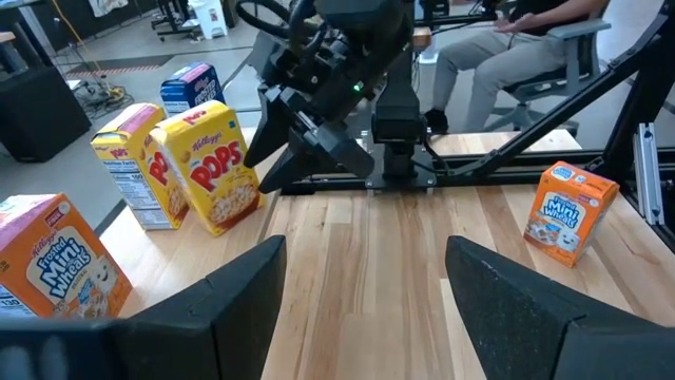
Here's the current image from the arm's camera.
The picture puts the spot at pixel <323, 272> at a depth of 0.509m.
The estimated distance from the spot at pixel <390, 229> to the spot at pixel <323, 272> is 0.134m.
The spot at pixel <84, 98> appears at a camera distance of 3.526m.
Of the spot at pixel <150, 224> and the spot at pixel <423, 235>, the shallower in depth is the spot at pixel <150, 224>.
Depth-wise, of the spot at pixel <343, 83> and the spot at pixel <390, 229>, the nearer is the spot at pixel <343, 83>.
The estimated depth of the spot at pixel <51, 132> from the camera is 2.822m.
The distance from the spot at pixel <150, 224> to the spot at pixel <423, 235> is 0.384m.
